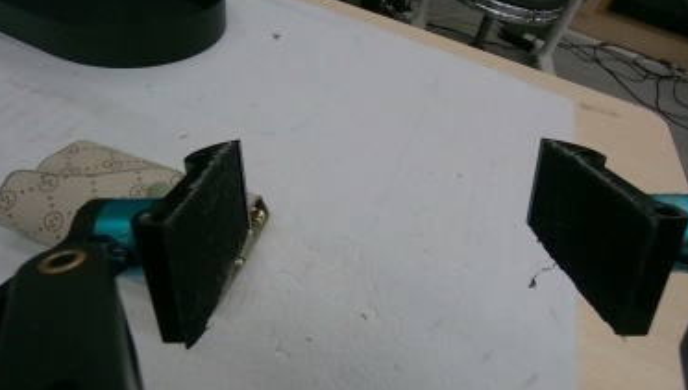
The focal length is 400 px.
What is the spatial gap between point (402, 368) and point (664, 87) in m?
2.40

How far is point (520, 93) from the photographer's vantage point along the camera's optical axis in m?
0.36

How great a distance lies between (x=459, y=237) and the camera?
235mm

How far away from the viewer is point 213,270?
0.09 meters

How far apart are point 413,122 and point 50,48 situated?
0.27 m

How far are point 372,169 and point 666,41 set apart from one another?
2.55 metres

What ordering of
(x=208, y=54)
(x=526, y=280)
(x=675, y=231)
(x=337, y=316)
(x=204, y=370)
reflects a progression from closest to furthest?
(x=675, y=231), (x=204, y=370), (x=337, y=316), (x=526, y=280), (x=208, y=54)

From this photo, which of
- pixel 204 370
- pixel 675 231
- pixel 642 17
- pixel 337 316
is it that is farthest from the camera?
pixel 642 17

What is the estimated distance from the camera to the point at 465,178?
10.65 inches

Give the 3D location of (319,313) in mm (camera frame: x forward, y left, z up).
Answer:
(192, 12, -56)

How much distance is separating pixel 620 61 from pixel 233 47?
235.0cm

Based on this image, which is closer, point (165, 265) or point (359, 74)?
point (165, 265)

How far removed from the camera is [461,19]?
2.00m

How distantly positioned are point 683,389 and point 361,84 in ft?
0.91

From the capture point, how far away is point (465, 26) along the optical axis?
6.391ft

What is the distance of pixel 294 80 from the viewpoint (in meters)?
0.32

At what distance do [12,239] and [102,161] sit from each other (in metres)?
0.05

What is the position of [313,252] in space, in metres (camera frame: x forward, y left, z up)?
(0.214, 0.016, -0.030)

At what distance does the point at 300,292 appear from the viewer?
198 mm

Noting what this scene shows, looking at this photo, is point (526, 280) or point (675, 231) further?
point (526, 280)

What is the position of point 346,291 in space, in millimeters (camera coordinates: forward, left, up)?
(202, -2, -48)

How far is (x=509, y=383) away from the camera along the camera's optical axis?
0.18 metres

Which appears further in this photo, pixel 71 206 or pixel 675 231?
pixel 71 206
